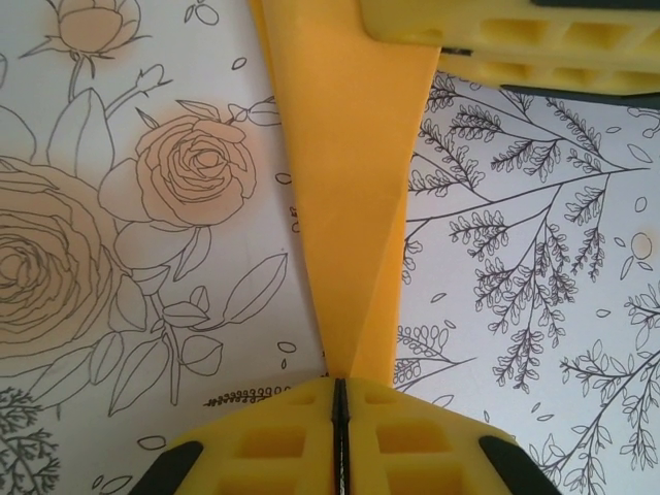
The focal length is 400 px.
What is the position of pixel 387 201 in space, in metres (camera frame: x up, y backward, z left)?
(0.011, -0.094, -0.012)

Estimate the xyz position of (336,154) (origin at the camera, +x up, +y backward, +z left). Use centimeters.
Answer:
(2.1, -9.2, -0.1)

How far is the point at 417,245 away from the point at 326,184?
0.03 meters

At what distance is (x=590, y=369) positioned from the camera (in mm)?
121

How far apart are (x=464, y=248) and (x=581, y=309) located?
45 mm

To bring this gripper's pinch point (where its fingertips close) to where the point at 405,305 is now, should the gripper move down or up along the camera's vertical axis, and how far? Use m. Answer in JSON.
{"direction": "up", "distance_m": 0.019}

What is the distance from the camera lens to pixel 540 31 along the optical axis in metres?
0.07

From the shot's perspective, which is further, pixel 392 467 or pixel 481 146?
pixel 481 146

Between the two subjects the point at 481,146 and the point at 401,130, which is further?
the point at 481,146

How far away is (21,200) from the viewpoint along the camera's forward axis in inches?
3.23

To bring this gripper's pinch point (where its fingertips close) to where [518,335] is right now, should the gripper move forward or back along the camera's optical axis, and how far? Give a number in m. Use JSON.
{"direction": "forward", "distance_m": 0.020}

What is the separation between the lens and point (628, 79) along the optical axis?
7.5 cm

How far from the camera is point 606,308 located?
0.408 ft

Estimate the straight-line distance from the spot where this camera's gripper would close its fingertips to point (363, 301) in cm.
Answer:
2.2

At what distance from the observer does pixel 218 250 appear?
0.304ft

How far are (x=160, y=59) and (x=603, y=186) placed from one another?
13.4 centimetres

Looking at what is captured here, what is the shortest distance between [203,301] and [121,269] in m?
0.02

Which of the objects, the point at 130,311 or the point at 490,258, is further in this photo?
the point at 490,258

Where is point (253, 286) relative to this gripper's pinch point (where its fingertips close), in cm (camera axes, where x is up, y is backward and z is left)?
(2.5, -0.1, 2.1)

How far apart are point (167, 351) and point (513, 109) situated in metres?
0.12

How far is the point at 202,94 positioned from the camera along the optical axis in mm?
94

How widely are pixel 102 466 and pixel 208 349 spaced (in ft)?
0.10

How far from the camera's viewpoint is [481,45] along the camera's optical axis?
0.235 feet

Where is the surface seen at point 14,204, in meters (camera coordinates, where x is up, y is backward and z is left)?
(0.009, -0.082, 0.066)

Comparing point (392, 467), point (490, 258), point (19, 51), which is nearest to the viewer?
point (392, 467)

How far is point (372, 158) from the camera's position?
92mm

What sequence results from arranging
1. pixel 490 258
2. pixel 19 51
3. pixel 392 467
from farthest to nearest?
pixel 490 258 → pixel 19 51 → pixel 392 467
